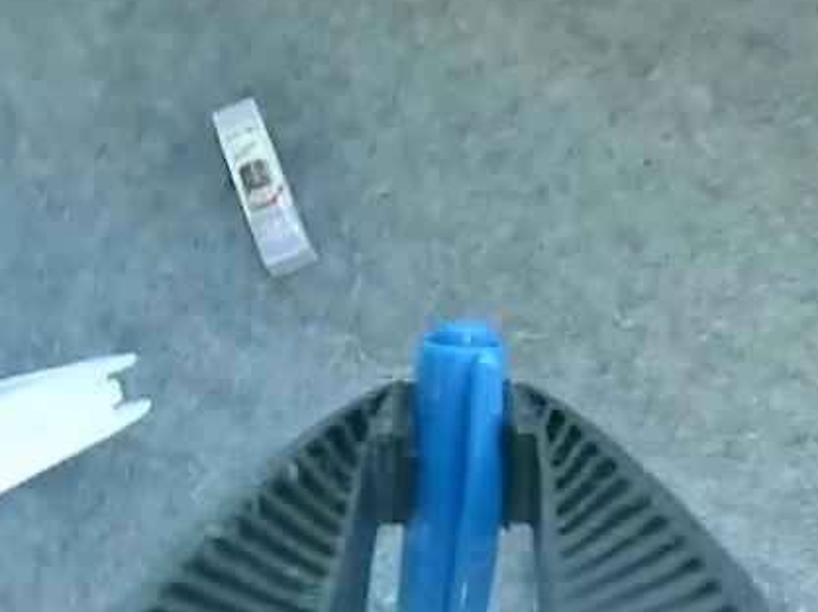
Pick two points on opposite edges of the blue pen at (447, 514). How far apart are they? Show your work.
Real size ≈ 1.2 cm
Endpoints: (414, 511), (500, 519)
Apparent size = √((500 - 414)² + (519 - 511)²) = 86 px
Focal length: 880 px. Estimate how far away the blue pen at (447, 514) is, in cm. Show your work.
Distance = focal length · real size / apparent size = 880 · 1.2 / 86 = 12.3 cm
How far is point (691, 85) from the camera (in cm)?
32.2
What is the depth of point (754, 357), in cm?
29.0
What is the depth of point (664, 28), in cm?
33.0
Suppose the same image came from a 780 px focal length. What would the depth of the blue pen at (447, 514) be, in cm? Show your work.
Distance = focal length · real size / apparent size = 780 · 1.2 / 86 = 10.9 cm
